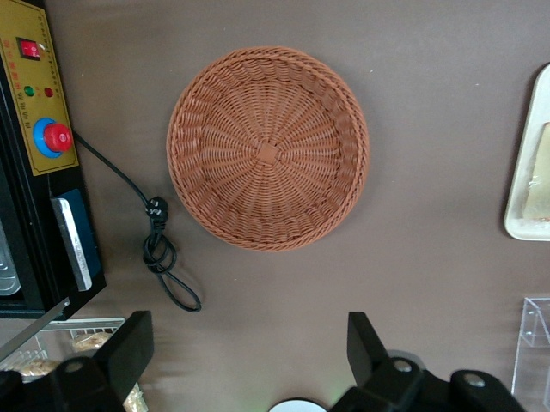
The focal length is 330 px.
Out of the surface at (72,377) and the surface at (271,239), the one further from the camera is the surface at (271,239).
The distance between the camera and the surface at (155,354) comes out to 67.4 centimetres.
The camera is separated from the surface at (94,396) by 8.6 centimetres.
For the surface at (213,75) versus the surface at (280,188), the deeper object is the surface at (280,188).
